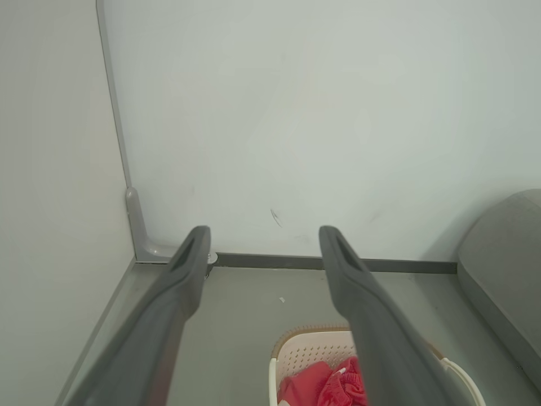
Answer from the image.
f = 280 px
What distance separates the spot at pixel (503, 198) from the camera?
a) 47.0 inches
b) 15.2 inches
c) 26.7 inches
c) 26.7 inches
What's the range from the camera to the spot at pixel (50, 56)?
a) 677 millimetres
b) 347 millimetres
b) 347 millimetres
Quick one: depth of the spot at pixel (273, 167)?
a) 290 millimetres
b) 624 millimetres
b) 624 millimetres
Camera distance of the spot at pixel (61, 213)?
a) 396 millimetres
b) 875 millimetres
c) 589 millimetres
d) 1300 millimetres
a) 396 millimetres
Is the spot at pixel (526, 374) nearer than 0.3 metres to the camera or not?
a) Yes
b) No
b) No
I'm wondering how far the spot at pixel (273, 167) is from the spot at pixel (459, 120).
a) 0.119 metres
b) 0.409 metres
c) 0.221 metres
b) 0.409 metres
